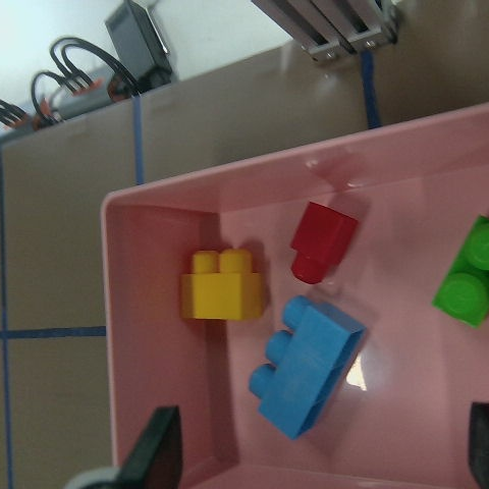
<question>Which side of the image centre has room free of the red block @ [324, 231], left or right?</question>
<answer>left</answer>
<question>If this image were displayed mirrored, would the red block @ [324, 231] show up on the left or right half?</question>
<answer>left</answer>
